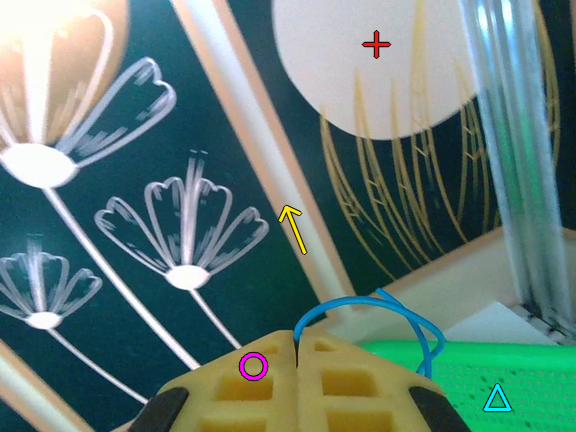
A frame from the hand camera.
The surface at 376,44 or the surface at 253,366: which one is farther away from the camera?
The surface at 376,44
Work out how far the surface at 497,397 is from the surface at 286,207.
27.6 cm
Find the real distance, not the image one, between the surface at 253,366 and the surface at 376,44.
34.9 cm
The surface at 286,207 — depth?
37.8 cm
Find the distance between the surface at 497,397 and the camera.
33.8 cm
